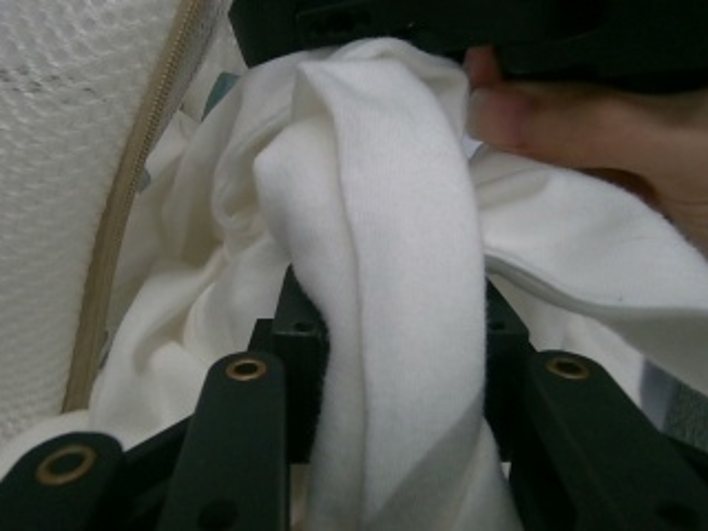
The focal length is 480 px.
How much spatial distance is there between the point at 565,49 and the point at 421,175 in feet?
0.207

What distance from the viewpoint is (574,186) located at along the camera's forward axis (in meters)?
0.098

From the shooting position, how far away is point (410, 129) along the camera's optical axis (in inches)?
3.39

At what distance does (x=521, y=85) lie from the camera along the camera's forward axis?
0.435ft

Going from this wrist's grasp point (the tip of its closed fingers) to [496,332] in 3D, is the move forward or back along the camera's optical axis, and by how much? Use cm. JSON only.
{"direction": "back", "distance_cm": 3.4}

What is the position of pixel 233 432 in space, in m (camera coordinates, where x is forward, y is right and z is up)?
(0.060, -0.015, -0.021)

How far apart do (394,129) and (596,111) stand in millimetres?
68

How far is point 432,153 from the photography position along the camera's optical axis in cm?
8.5

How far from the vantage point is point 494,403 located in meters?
0.081

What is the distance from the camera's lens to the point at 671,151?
124mm

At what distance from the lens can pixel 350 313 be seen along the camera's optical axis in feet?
0.254

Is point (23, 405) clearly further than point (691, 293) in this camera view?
Yes

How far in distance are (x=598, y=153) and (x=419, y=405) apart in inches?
3.61

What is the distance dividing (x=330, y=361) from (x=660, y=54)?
10.2 cm

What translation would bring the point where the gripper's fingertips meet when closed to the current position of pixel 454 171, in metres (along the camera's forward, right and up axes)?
(-0.029, 0.014, 0.024)

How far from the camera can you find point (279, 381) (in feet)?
0.231

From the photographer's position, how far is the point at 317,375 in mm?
78

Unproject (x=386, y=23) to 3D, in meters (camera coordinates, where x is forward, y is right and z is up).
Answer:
(0.126, 0.008, 0.063)

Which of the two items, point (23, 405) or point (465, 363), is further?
point (23, 405)

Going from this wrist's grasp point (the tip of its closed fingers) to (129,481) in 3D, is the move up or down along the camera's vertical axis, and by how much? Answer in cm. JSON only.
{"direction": "down", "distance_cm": 2.1}

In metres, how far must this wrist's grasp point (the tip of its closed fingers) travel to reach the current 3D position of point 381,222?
0.039

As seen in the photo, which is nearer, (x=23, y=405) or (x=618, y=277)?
(x=618, y=277)

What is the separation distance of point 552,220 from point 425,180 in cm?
2.8

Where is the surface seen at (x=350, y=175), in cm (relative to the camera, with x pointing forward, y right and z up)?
(8.0, -0.1, 1.5)
